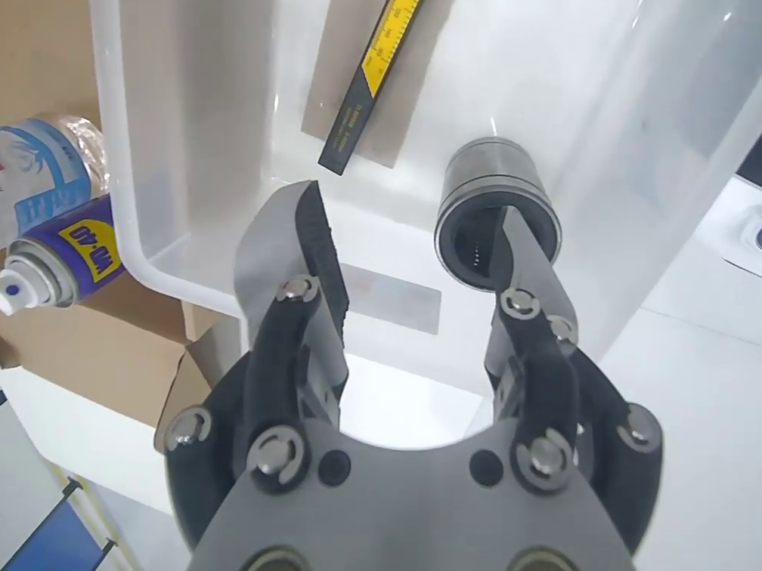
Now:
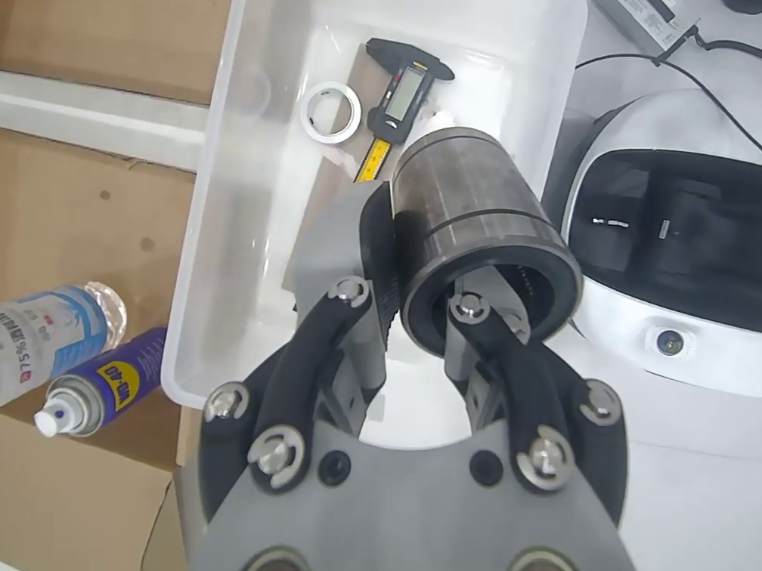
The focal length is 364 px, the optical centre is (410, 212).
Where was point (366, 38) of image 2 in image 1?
out of view
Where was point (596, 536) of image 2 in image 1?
on the gripper
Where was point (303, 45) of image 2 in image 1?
out of view
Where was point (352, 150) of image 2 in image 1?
out of view
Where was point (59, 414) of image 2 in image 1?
[12, 289]
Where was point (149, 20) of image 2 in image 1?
out of view
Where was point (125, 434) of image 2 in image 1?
[131, 296]
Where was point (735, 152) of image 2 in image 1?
out of view
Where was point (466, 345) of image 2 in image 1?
on the gripper
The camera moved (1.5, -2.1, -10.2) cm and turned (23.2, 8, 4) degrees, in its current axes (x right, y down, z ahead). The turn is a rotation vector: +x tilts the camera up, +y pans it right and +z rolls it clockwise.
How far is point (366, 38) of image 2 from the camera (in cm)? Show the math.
Same point in image 1: out of view, so can't triangulate
Estimated depth ≈ 29.4 cm
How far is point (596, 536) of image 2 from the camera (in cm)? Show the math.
Same point in image 1: it moves with the camera, so can't triangulate
Estimated depth ≈ 5.0 cm
